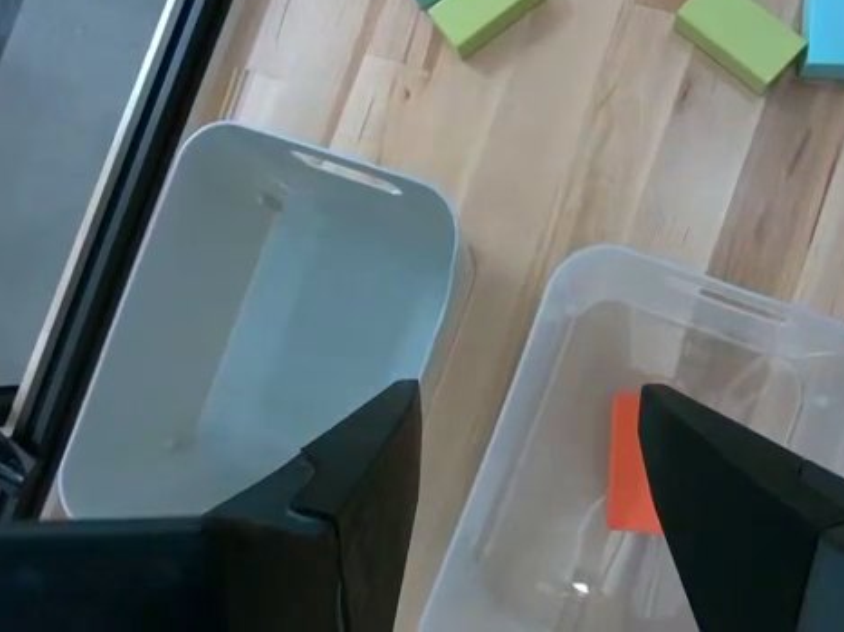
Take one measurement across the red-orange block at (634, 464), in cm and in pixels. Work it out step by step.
Physical size ≈ 6.1 cm
Edges: (634, 393), (634, 531)
Size in the image = 531 − 393 = 138 px
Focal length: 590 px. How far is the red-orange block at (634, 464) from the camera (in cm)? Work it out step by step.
Depth = focal length × physical size ÷ size in the image = 590 × 6.1 ÷ 138 = 26.1 cm
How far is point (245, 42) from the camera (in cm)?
35.7
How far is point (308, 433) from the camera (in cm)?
32.7
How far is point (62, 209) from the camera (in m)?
1.371
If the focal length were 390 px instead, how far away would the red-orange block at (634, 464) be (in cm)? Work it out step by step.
Depth = focal length × physical size ÷ size in the image = 390 × 6.1 ÷ 138 = 17.2 cm
